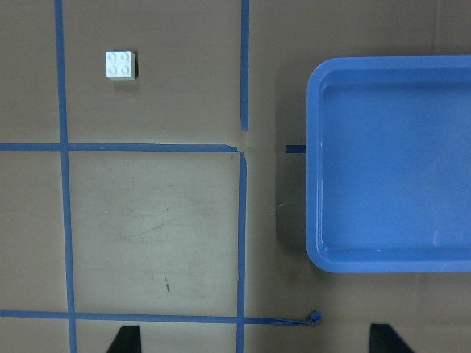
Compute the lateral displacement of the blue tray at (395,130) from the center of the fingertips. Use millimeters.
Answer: Right: 202 mm
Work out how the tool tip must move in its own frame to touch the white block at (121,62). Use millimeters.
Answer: Left: 149 mm / up: 188 mm / forward: 331 mm
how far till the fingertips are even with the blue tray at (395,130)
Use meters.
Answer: Approx. 0.339 m
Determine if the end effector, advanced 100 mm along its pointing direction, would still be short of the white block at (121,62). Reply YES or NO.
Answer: YES
